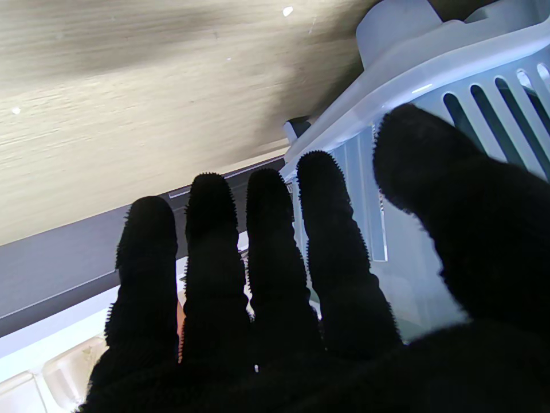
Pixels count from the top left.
Distance of the surface at (231,24) from the lens?
=> 17 centimetres.
Which has the lower depth value, the surface at (52,259) or the surface at (198,94)?
=> The surface at (198,94).
How much distance lies between the surface at (66,337) and the surface at (10,209), point to point?
=> 28 centimetres.
Range to the surface at (10,209)?
=> 30 centimetres.
How far are the surface at (52,259) and the surface at (198,94) from each other?
=> 43 centimetres.
